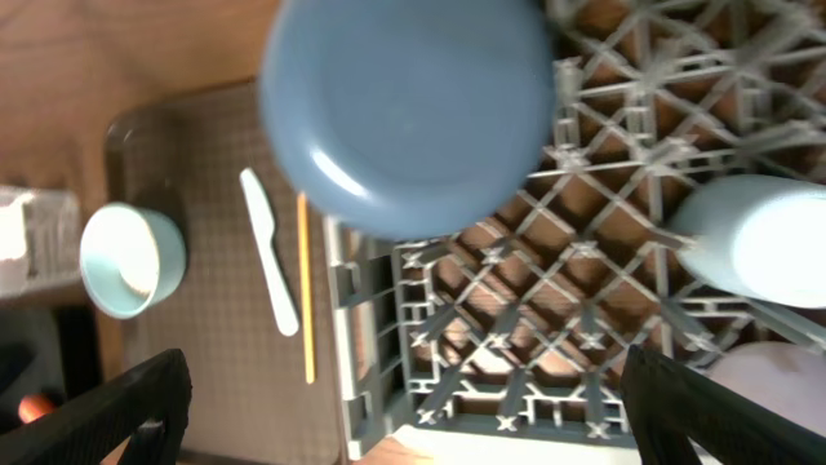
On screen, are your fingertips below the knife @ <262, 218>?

yep

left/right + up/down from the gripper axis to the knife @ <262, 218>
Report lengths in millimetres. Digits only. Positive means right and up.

[-149, -92]

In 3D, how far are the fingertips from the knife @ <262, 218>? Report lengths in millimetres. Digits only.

359

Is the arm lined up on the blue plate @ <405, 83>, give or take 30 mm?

nope

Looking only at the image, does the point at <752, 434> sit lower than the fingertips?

yep

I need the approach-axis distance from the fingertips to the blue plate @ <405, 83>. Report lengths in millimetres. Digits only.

178

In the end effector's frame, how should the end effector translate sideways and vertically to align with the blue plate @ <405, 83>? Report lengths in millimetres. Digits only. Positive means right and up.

[-3, 49]

